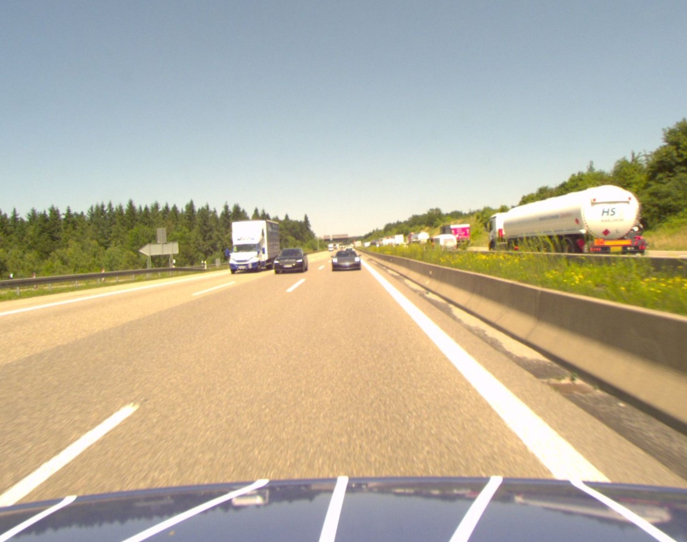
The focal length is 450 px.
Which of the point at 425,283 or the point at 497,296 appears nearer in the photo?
the point at 497,296

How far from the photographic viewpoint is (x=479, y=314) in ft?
29.9

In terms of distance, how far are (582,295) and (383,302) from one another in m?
7.02

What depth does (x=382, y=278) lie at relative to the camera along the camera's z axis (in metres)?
21.9

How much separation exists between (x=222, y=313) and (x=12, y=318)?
236 inches

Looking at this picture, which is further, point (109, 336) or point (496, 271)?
point (496, 271)

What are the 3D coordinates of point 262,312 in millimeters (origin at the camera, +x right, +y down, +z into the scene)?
(-2113, 1055, 11938)

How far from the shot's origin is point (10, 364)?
714 centimetres

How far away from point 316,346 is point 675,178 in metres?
46.0

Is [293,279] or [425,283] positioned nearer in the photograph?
[425,283]

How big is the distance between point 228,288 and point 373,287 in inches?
251

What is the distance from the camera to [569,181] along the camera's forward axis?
6401cm

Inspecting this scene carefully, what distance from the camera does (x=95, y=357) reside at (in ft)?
24.3

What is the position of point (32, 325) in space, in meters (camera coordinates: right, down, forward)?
(-7.57, 1.31, 11.12)

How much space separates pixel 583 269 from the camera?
8.65 m

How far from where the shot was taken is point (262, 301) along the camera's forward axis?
14.4 m

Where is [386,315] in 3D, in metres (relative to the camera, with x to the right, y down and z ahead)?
(1.00, 1.01, 10.61)

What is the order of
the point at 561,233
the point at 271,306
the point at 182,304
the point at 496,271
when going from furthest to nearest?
the point at 561,233, the point at 182,304, the point at 271,306, the point at 496,271

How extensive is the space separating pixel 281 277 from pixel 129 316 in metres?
13.8

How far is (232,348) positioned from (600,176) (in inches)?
2528

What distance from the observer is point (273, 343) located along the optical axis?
26.1 feet

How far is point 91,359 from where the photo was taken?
727 cm

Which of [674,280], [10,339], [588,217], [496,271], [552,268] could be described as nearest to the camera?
[674,280]
